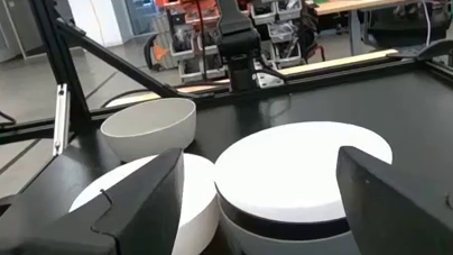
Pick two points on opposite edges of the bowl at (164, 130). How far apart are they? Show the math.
True size ≈ 14.7 cm
Edges: (106, 138), (196, 118)
Apparent size = √((196 − 106)² + (138 − 118)²) = 92 px
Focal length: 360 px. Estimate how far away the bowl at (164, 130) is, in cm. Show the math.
Depth = focal length × true size ÷ apparent size = 360 × 14.7 ÷ 92 = 57.5 cm
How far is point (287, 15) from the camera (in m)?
2.526
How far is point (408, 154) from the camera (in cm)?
48.2
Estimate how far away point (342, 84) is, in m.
0.781
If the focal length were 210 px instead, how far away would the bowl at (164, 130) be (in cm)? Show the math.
Depth = focal length × true size ÷ apparent size = 210 × 14.7 ÷ 92 = 33.6 cm
